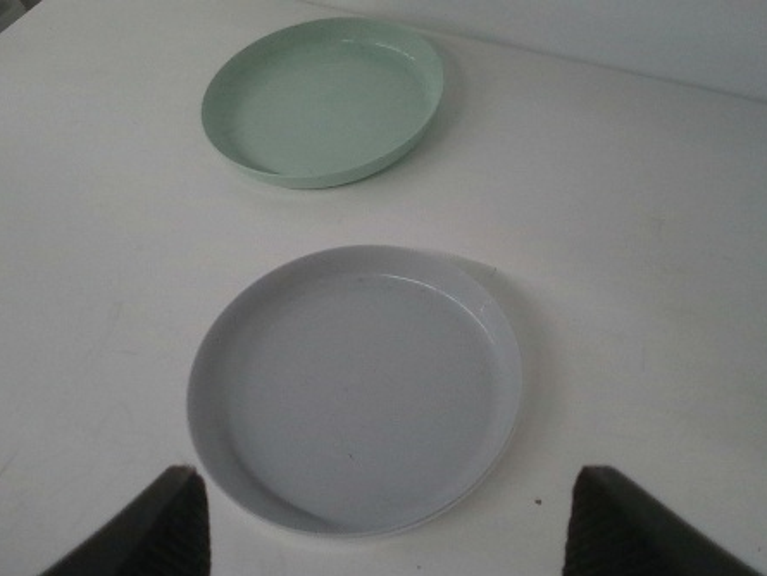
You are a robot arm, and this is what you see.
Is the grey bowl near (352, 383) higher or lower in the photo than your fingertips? higher
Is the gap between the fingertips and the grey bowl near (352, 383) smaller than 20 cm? no
